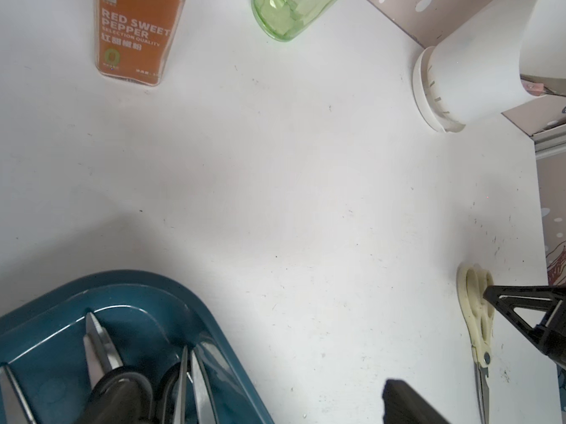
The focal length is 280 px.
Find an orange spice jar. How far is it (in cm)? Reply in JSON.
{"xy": [133, 32], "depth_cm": 16.3}
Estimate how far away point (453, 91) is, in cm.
35.6
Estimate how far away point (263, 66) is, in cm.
27.2
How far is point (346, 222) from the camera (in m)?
0.297
